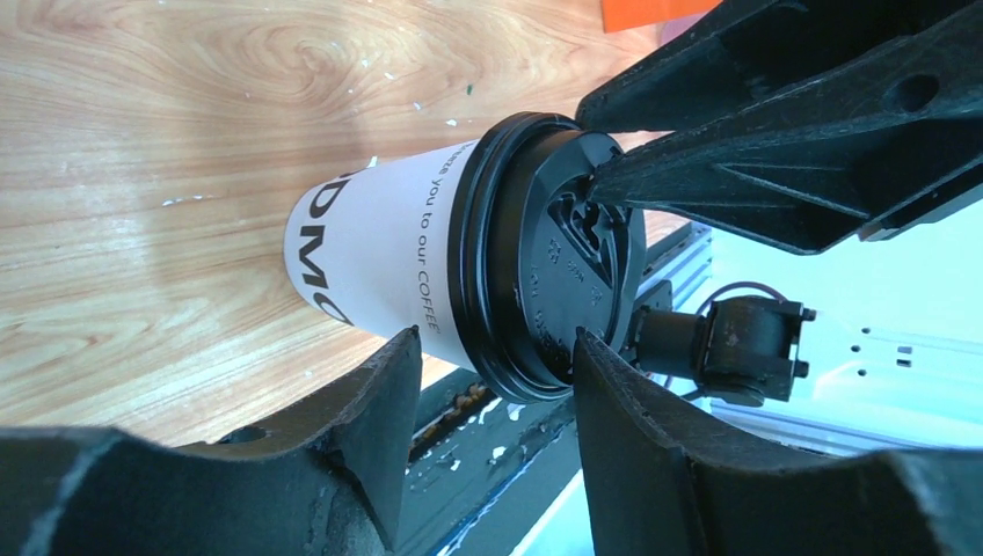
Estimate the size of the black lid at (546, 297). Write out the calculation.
True span: about 8.4 cm
Endpoints: (546, 115), (546, 399)
Span in the image = 399 - 115 = 284 px
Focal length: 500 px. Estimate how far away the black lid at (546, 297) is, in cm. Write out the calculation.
Depth = focal length * true span / span in the image = 500 * 8.4 / 284 = 14.8 cm
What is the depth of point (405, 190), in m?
0.154
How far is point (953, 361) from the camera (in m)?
0.353
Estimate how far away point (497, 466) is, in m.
0.336
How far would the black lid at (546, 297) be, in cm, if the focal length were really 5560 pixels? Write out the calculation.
Depth = focal length * true span / span in the image = 5560 * 8.4 / 284 = 164.5 cm
